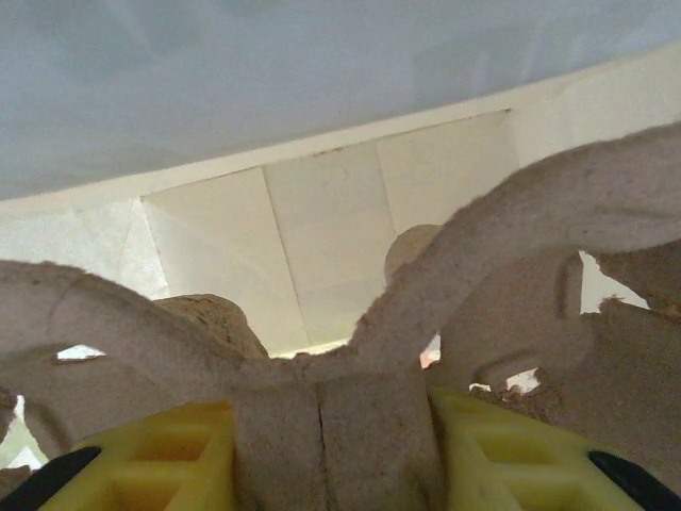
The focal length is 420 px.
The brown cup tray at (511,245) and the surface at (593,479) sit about 37mm from each other.
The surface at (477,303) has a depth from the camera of 103mm.
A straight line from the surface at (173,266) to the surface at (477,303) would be 193mm long.
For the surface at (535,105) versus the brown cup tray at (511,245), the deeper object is the surface at (535,105).
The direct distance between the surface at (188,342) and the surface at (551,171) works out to 70mm.
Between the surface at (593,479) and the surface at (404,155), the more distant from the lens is the surface at (404,155).
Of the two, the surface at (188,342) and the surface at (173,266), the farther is the surface at (173,266).
